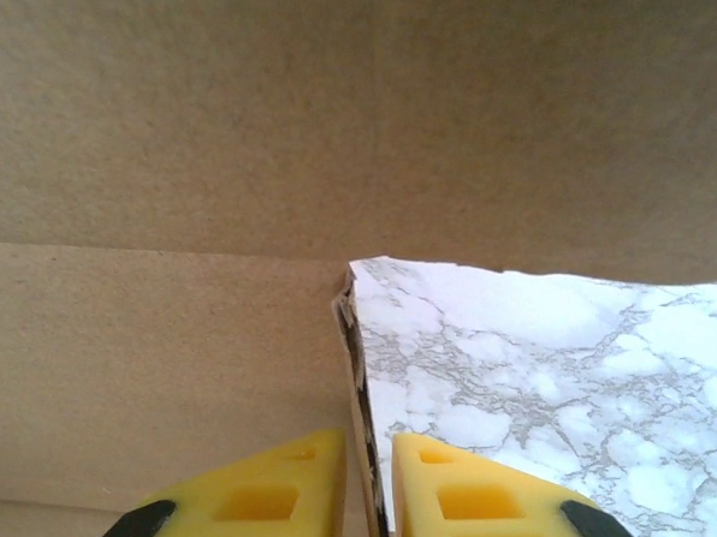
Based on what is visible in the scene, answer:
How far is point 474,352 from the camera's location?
283 mm

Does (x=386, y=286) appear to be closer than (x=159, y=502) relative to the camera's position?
No

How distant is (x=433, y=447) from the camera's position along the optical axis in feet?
0.268

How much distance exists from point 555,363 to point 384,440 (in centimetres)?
11.1

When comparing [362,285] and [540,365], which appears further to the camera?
[362,285]

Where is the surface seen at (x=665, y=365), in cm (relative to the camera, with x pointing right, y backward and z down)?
(18.0, -27.1, 5.7)

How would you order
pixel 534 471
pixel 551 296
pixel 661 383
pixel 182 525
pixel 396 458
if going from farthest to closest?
1. pixel 551 296
2. pixel 661 383
3. pixel 534 471
4. pixel 396 458
5. pixel 182 525

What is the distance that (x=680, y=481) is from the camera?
234 mm

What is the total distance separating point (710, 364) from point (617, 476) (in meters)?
0.095

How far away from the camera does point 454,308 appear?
0.993 ft

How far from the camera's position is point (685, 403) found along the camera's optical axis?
0.257 m

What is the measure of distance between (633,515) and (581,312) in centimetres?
11.7

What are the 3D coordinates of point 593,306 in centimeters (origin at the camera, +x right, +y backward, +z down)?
(15.0, -29.8, 2.5)

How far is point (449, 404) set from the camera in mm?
265

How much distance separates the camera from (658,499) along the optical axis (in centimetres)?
22.9

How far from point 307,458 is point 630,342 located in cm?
26.7

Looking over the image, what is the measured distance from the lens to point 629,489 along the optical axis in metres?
0.233

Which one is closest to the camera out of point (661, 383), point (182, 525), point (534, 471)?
point (182, 525)

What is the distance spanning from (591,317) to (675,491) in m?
0.103

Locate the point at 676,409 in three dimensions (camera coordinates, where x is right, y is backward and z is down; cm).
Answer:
(17.6, -25.5, 7.8)

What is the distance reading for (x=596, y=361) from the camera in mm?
276

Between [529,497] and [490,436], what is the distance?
7.97 inches

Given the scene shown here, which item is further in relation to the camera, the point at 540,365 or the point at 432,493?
the point at 540,365
